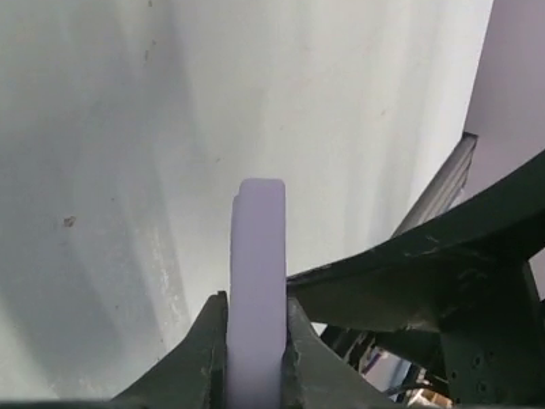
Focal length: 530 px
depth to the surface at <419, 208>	0.623 m.
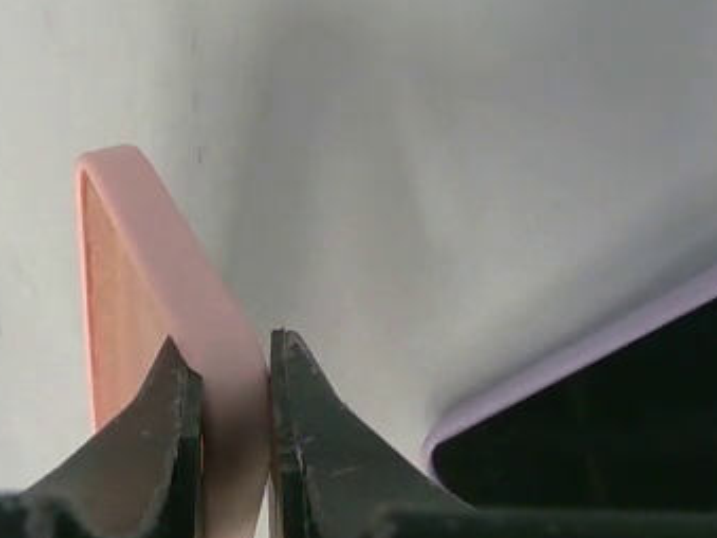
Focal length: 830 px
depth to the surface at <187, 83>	0.226 m.
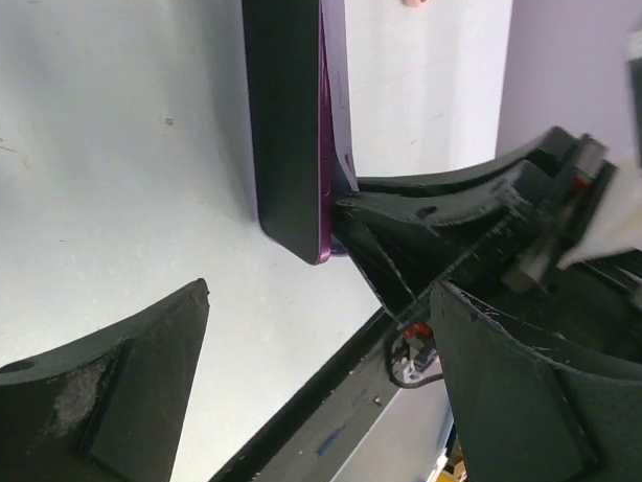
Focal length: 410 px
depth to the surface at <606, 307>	0.146 m.
